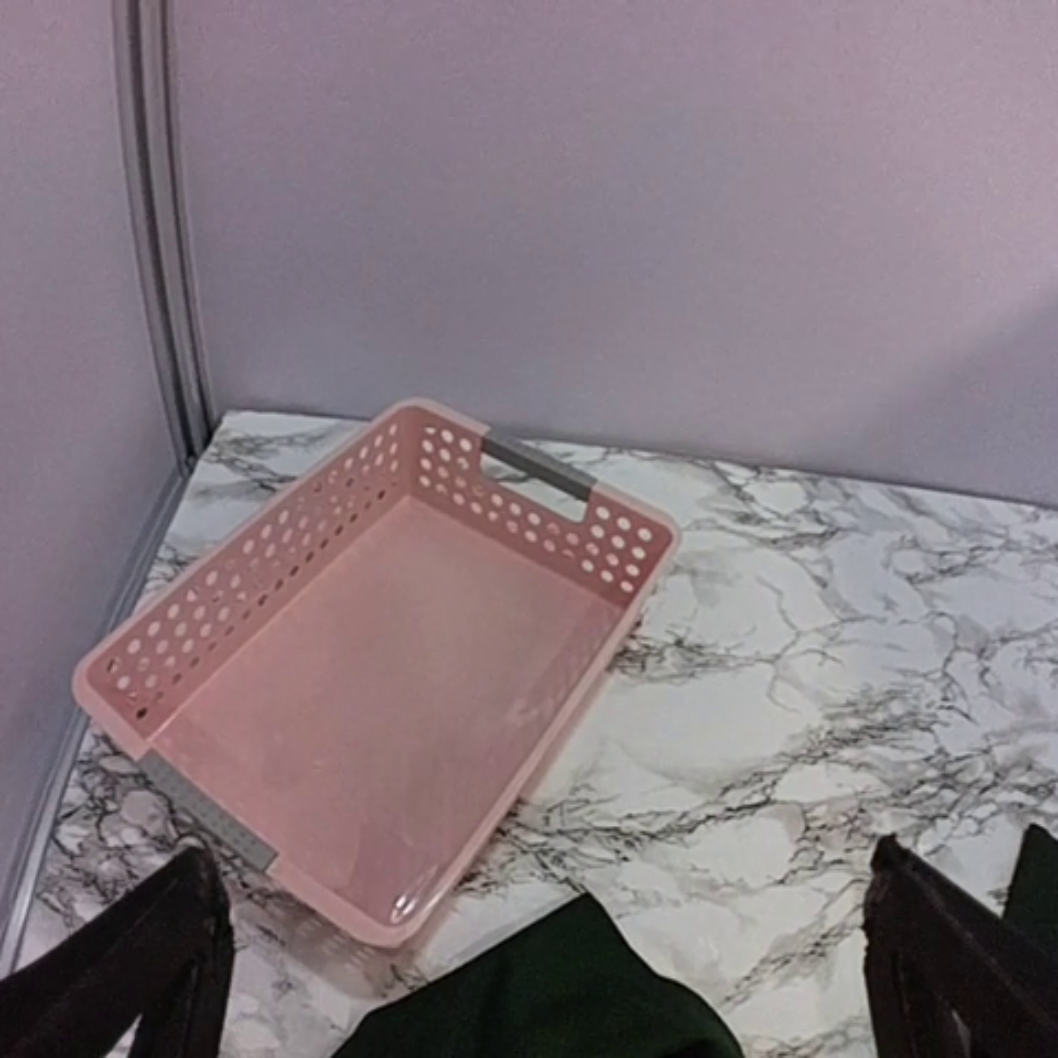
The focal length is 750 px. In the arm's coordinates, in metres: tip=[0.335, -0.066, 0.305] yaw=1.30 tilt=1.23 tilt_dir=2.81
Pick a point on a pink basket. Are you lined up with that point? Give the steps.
Pink basket: pixel (243, 629)
Going straight down, the gripper lands at: (450, 1053)
Gap right in the image ~ -0.143 m
Gap up in the image ~ 0.228 m
Image right, in the arm's axes = (cos(yaw), sin(yaw)) = (cos(1.30), sin(1.30)) = (0.267, 0.964)
Image up, in the arm's axes = (-sin(yaw), cos(yaw)) = (-0.964, 0.267)
Move = gap right * image right + gap up * image up = -0.143 * (0.267, 0.964) + 0.228 * (-0.964, 0.267) = (-0.258, -0.077) m
Goal = tip + move = (0.335, -0.066) + (-0.258, -0.077) = (0.077, -0.143) m
Distance to move = sqrt((-0.258)**2 + (-0.077)**2) = 0.269 m
Lined up (within 0.02 m)? 0.269 >= 0.02, so no
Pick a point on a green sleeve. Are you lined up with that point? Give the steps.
Green sleeve: pixel (552, 1003)
Going straight down, the gripper lands at: (450, 1053)
Gap right in the image ~ 0.044 m
Gap up in the image ~ 0.025 m
Image right, in the arm's axes = (cos(yaw), sin(yaw)) = (cos(1.30), sin(1.30)) = (0.267, 0.964)
Image up, in the arm's axes = (-sin(yaw), cos(yaw)) = (-0.964, 0.267)
Move = gap right * image right + gap up * image up = 0.044 * (0.267, 0.964) + 0.025 * (-0.964, 0.267) = (-0.012, 0.049) m
Goal = tip + move = (0.335, -0.066) + (-0.012, 0.049) = (0.323, -0.017) m
Distance to move = sqrt((-0.012)**2 + 0.049**2) = 0.050 m
Lined up (within 0.02 m)? 0.050 >= 0.02, so no
